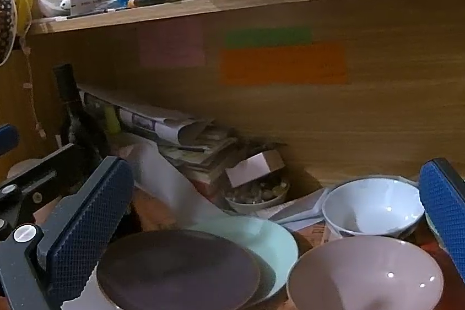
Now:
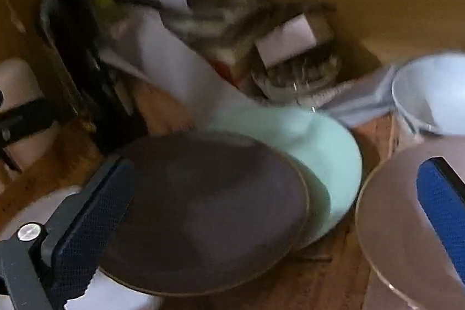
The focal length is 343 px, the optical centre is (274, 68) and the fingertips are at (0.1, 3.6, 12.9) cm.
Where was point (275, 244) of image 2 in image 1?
[235, 298]
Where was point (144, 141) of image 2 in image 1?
[139, 234]
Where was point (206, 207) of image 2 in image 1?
[188, 277]
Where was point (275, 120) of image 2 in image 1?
[238, 225]
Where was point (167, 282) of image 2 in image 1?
out of view
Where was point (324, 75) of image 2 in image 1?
[276, 195]
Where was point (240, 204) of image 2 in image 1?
[212, 276]
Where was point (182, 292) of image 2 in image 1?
out of view
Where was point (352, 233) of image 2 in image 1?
[290, 297]
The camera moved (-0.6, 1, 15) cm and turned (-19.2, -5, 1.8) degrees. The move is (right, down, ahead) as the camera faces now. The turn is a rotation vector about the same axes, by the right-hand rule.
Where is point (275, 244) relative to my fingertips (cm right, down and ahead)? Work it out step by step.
Same point in image 1: (235, 298)
Lens distortion: too large to triangulate
Depth: about 21.8 cm
Right of the camera: about 0.0 cm
Down from the camera: about 12.4 cm
Offset = (right, down, depth) - fingertips = (0.0, 12.4, 21.8) - (0.1, 3.6, 12.9) = (-0.1, 8.8, 8.9) cm
Between the fingers? no
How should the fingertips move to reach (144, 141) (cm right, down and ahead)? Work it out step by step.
Same point in image 1: (139, 234)
Lens distortion: too large to triangulate
Depth: about 33.5 cm
Right of the camera: about -13.7 cm
Down from the camera: about 7.7 cm
Offset = (right, down, depth) - fingertips = (-13.7, 7.7, 33.5) - (0.1, 3.6, 12.9) = (-13.8, 4.1, 20.6) cm
Between the fingers? no
